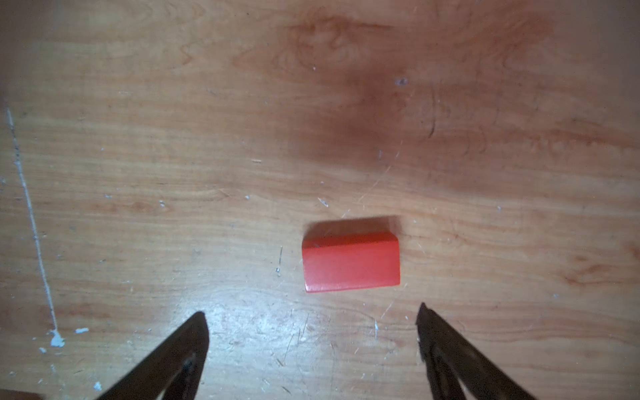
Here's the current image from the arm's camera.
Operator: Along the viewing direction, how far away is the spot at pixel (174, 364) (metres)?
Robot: 0.07 metres.
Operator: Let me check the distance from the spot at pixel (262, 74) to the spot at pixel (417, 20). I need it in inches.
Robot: 4 inches.
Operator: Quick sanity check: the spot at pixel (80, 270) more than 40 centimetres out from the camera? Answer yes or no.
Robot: No.
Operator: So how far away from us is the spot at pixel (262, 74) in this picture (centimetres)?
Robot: 15 centimetres.
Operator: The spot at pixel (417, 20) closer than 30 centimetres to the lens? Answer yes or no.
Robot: Yes.
